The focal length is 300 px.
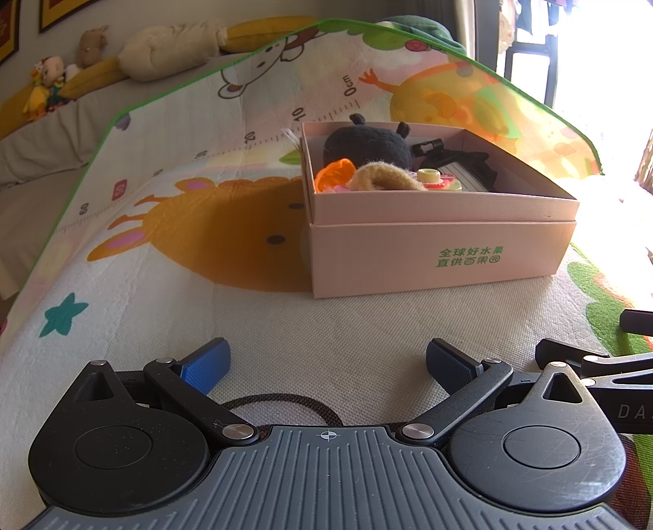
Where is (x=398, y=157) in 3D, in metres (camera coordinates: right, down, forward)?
(0.064, -0.101, 0.257)

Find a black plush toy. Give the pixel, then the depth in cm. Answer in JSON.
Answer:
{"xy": [367, 145], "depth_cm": 25.8}

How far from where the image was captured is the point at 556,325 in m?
0.162

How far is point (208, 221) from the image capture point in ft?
0.858

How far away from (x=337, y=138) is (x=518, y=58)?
11.182ft

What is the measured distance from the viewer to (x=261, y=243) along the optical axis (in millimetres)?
237

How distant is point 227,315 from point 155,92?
1.062 meters

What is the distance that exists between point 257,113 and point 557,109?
2814 millimetres

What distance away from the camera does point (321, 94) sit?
0.483 meters

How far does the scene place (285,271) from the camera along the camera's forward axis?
0.210m

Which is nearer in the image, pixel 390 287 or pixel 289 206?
pixel 390 287

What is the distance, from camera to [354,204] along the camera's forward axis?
0.151 m

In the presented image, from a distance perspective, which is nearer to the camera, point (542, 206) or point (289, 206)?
point (542, 206)

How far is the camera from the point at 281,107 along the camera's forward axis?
0.512 metres

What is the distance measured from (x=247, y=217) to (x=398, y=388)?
0.202m

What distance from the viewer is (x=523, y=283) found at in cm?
19.5

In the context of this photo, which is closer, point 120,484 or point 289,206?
point 120,484

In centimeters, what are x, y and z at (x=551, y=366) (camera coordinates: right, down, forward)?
(7.5, 3.3, 7.8)

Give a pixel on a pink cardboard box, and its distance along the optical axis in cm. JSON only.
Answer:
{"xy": [441, 257], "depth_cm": 17.5}
